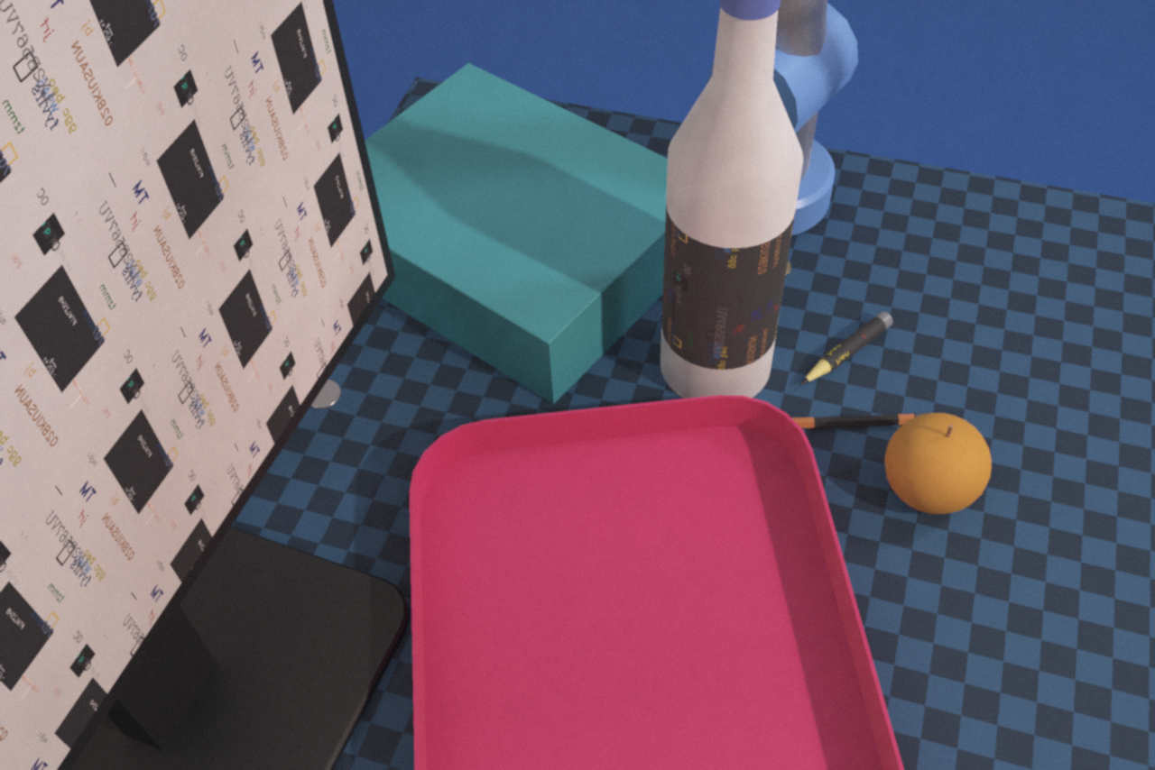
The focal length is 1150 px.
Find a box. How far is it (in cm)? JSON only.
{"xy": [519, 227], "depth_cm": 79.3}
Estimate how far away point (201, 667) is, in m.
0.64
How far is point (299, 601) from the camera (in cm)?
68.0
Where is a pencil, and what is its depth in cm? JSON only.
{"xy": [854, 420], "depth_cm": 75.2}
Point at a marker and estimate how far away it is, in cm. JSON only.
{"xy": [850, 345], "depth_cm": 78.6}
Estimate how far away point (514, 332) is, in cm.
74.7
